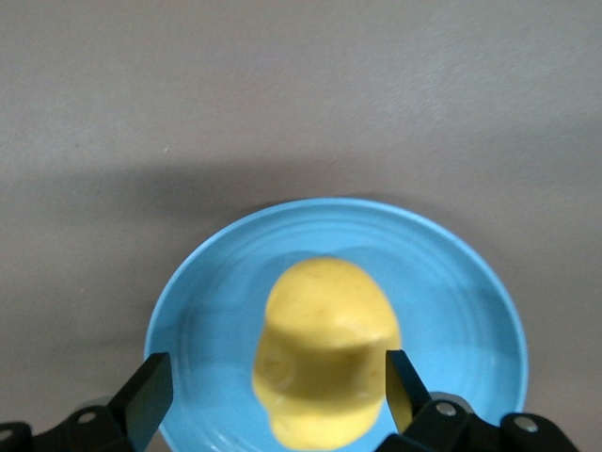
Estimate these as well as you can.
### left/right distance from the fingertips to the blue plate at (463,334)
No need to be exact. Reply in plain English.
About 97 mm to the right.

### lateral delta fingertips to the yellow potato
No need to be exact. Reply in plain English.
24 mm to the right, more or less.

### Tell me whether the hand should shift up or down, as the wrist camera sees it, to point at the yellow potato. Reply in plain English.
In the picture, up.

